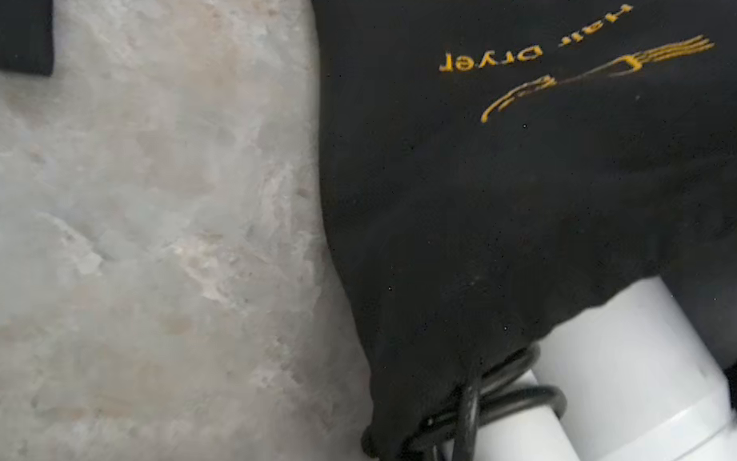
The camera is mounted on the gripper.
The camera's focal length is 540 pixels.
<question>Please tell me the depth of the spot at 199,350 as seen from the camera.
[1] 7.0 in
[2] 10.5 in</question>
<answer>[1]</answer>
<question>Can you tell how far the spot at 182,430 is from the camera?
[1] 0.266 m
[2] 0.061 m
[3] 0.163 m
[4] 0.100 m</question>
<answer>[3]</answer>
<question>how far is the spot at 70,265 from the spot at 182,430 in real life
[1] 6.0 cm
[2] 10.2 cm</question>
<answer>[1]</answer>
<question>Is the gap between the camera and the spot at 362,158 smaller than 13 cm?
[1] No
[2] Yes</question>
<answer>[1]</answer>
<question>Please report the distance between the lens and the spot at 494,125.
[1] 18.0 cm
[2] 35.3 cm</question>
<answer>[1]</answer>
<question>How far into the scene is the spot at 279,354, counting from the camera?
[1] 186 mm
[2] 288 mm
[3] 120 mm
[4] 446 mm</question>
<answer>[1]</answer>
